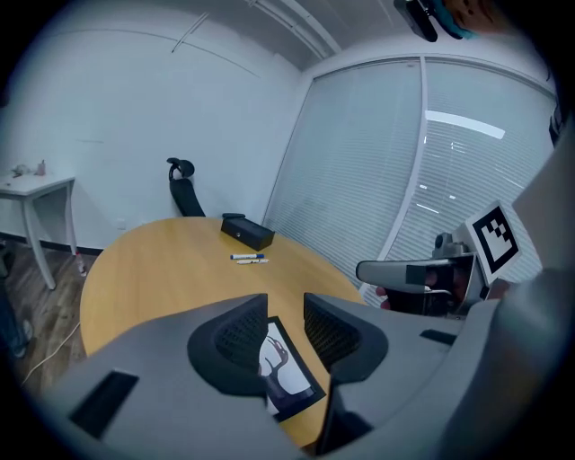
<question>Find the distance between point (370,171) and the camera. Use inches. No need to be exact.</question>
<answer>The range from the camera to point (370,171) is 31in.</answer>
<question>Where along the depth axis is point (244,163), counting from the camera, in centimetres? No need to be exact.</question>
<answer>The camera is separated from point (244,163) by 151cm.</answer>
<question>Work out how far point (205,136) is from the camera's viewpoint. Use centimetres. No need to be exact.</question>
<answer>Measured from the camera, point (205,136) is 114cm away.</answer>
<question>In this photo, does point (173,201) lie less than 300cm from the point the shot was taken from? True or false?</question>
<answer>true</answer>
